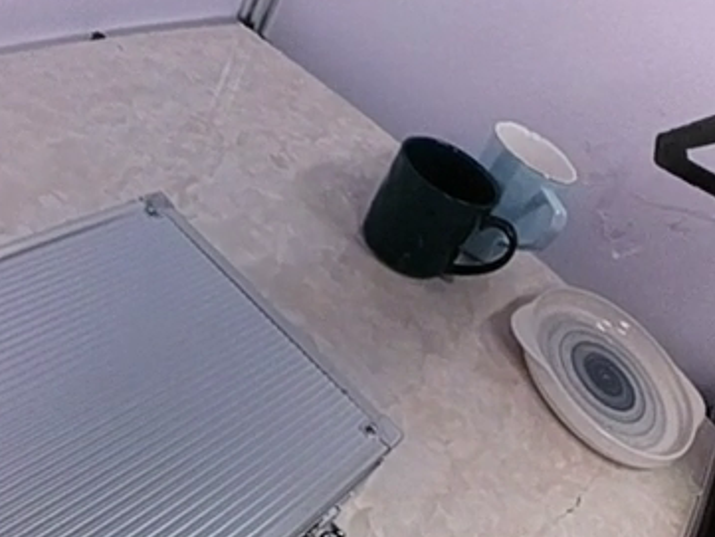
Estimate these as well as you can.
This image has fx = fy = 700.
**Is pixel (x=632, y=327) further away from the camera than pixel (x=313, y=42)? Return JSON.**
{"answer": false}

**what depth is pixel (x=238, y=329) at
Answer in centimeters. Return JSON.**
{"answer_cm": 36}

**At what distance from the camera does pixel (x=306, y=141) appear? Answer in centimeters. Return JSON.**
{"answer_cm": 66}

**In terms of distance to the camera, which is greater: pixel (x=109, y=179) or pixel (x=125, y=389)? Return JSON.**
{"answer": "pixel (x=109, y=179)"}

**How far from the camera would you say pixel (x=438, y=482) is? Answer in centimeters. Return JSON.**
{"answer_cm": 42}

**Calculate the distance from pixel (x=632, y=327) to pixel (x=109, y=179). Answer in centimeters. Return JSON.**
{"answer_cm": 48}

